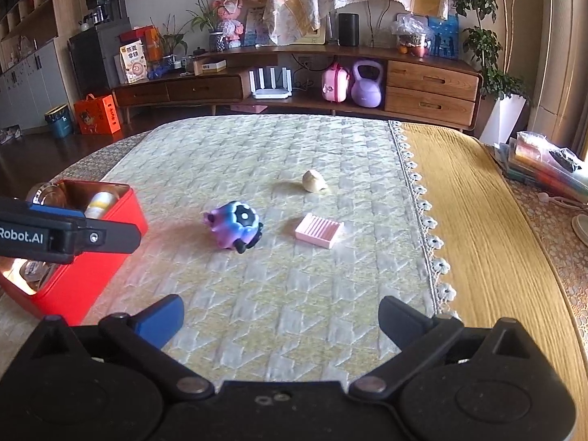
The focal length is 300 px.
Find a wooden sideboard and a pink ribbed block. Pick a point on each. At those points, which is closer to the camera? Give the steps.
Wooden sideboard: pixel (436, 90), depth ~ 131.4 cm
Pink ribbed block: pixel (314, 230), depth ~ 33.0 cm
Compare the depths: 33.0 < 131.4
Closer to the camera: pink ribbed block
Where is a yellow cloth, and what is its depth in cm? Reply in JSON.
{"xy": [501, 273], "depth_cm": 26.7}
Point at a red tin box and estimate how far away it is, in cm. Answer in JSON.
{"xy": [69, 294], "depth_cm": 23.9}
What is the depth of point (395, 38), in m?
1.454
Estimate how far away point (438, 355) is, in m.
0.067
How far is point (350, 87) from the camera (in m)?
1.552
